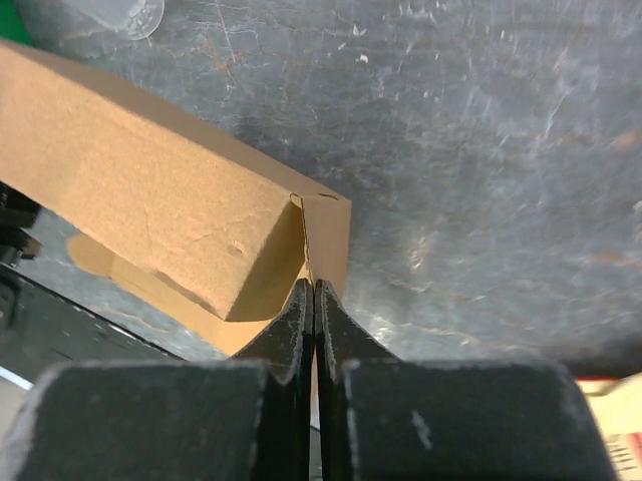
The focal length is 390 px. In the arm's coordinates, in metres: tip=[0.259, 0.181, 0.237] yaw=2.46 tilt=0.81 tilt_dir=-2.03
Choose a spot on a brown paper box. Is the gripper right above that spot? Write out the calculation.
Brown paper box: pixel (197, 222)
Spot straight below the gripper: (367, 236)
Offset right in the picture ≈ -0.038 m
Offset up in the picture ≈ 0.026 m
Picture right, in the arm's axes = (cos(yaw), sin(yaw)) = (cos(2.46), sin(2.46)) = (-0.777, 0.630)
Picture up, in the arm's axes = (-sin(yaw), cos(yaw)) = (-0.630, -0.777)
Move = offset right × picture right + offset up × picture up = -0.038 × (-0.777, 0.630) + 0.026 × (-0.630, -0.777) = (0.013, -0.044) m
New position = tip + move = (0.259, 0.181) + (0.013, -0.044) = (0.272, 0.137) m
Distance to move = √(0.013² + (-0.044)²) = 0.046 m
Lined up (within 0.02 m)? 0.046 ≥ 0.02, so no
